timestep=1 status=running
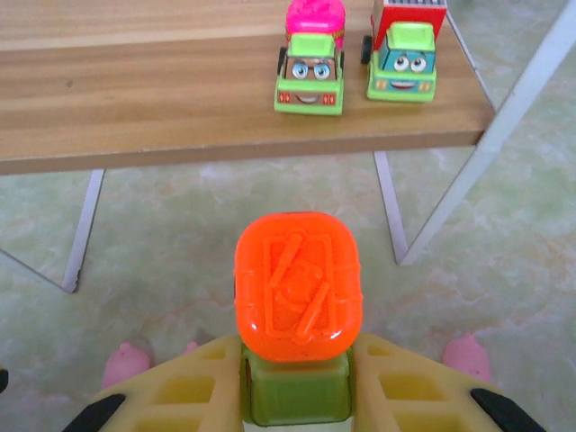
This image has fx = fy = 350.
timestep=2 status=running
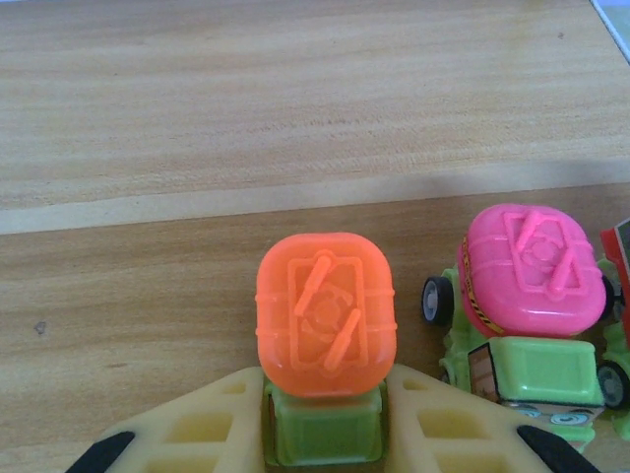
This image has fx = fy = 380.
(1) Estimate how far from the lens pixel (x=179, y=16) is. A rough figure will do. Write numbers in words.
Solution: One hundred sixty-four millimetres
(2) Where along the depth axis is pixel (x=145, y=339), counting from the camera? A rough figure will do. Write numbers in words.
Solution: One hundred five millimetres
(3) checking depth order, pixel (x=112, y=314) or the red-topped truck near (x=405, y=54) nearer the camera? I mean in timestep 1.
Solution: The red-topped truck near (x=405, y=54)
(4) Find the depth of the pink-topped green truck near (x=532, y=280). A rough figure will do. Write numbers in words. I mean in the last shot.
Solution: Seventy-five millimetres
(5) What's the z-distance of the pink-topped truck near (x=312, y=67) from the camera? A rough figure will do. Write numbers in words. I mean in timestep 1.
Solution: One hundred forty-three millimetres
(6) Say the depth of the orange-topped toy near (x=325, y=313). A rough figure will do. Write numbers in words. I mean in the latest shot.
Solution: Sixty-eight millimetres
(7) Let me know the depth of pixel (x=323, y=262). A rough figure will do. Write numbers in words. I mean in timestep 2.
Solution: Seventy millimetres
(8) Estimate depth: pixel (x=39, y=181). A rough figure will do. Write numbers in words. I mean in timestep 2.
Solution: One hundred twenty-eight millimetres
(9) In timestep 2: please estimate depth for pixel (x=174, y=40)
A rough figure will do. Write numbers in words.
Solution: One hundred fifty-seven millimetres
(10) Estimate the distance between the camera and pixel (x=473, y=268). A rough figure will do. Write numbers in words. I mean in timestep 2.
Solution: Eighty-two millimetres
